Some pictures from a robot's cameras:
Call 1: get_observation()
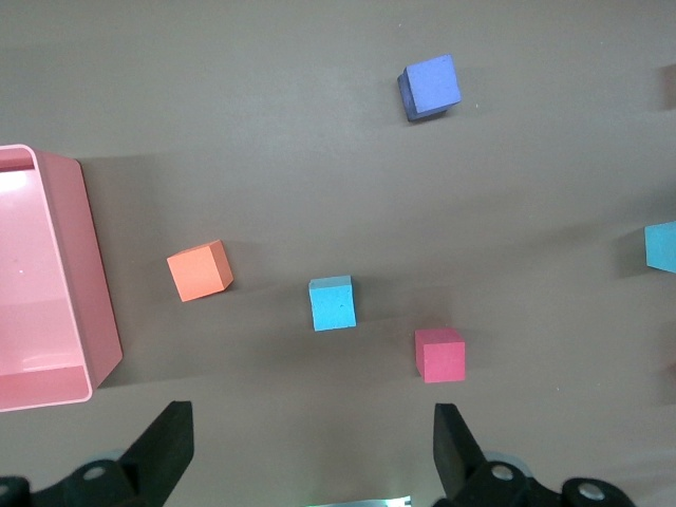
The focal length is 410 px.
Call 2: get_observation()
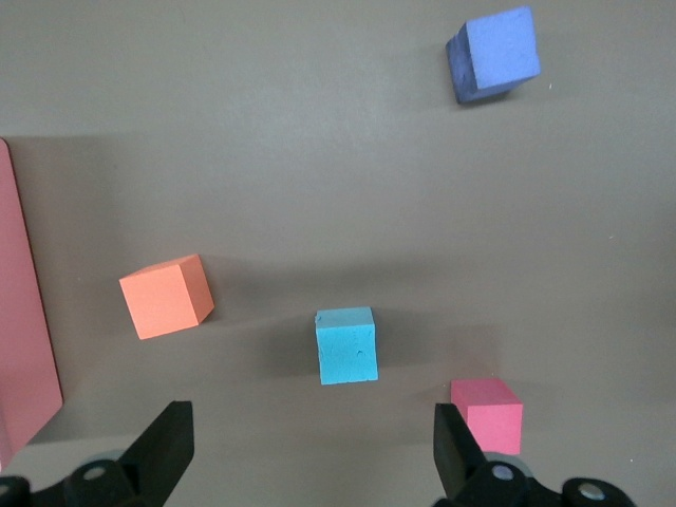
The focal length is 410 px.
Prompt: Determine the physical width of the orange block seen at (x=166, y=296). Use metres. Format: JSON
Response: {"value_m": 0.079}

